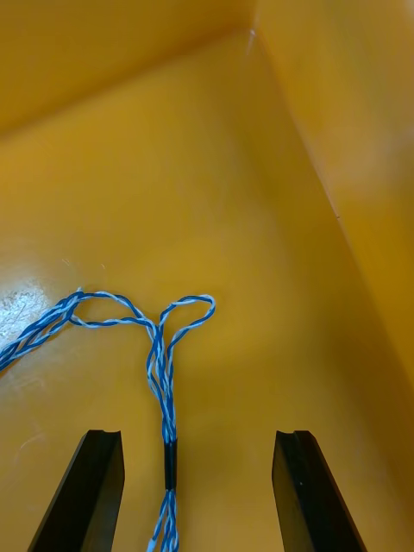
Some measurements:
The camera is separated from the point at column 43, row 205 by 13.6 centimetres.
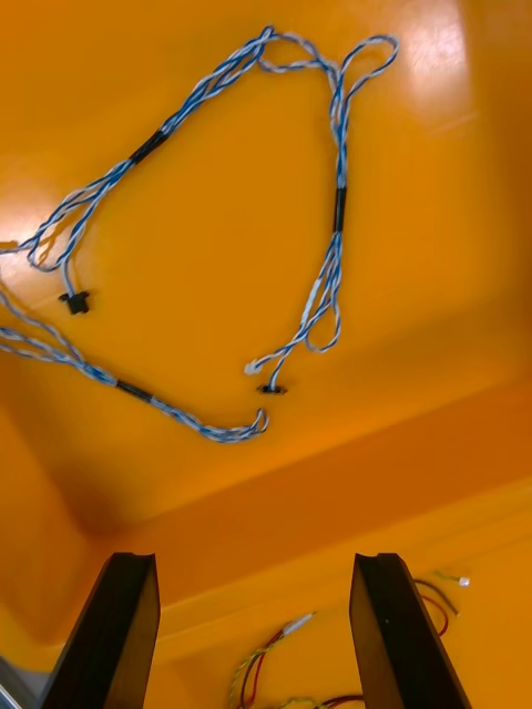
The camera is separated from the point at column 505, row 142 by 19.4 centimetres.
